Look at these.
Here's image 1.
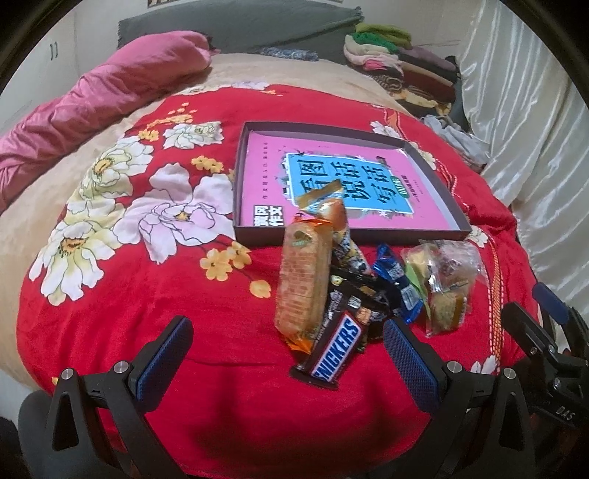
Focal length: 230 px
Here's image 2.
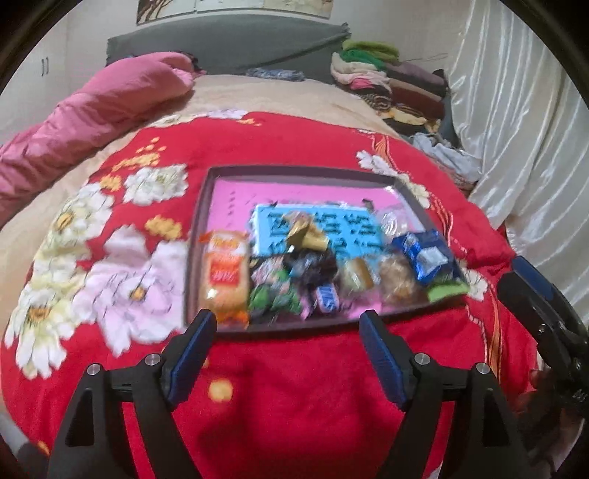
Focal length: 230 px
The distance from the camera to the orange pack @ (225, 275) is 18.2 centimeters.
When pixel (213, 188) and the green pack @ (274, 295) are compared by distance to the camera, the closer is the green pack @ (274, 295).
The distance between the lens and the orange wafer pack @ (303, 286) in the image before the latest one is 14.9 centimeters.
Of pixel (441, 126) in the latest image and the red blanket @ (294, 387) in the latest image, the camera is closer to the red blanket @ (294, 387) in the latest image.
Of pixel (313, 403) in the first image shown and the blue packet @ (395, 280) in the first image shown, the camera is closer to pixel (313, 403) in the first image shown.
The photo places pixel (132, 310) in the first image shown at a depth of 16.6 centimeters.
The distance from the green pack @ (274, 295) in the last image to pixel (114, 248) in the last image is 19.2 centimeters.
